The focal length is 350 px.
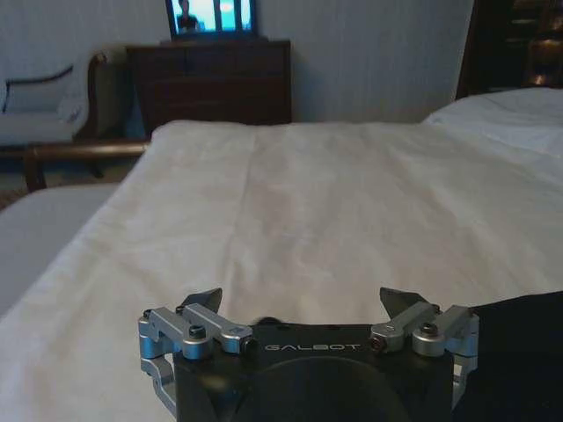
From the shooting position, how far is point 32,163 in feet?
4.110

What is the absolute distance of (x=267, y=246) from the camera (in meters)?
0.524

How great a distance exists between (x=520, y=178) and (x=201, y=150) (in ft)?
2.558

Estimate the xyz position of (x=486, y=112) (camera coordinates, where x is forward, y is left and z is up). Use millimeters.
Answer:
(1115, -658, 335)

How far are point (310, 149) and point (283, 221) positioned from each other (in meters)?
0.413

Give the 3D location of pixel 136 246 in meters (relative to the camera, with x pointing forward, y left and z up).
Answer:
(0.556, 0.237, -0.050)

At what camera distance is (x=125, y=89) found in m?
2.719

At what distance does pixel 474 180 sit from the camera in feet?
2.362

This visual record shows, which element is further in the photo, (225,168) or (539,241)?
(225,168)

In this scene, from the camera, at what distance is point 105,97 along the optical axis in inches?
95.98

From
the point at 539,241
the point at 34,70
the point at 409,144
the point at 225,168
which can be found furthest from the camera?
the point at 34,70

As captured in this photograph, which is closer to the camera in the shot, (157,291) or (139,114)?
(157,291)

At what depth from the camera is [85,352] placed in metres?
0.361

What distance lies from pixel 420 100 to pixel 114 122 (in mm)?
2648

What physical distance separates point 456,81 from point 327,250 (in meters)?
3.256

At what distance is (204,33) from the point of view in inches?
110.40

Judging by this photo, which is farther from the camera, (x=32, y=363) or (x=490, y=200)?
(x=490, y=200)

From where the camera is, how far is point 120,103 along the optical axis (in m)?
2.685

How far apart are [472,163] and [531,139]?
232 mm

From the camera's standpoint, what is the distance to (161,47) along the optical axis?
2422 millimetres

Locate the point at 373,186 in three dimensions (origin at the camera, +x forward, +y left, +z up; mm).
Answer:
(722, -187, 60)

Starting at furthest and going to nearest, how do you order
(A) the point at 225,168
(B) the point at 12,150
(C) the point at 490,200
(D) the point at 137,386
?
(B) the point at 12,150, (A) the point at 225,168, (C) the point at 490,200, (D) the point at 137,386

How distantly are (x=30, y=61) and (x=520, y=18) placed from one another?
3.937m
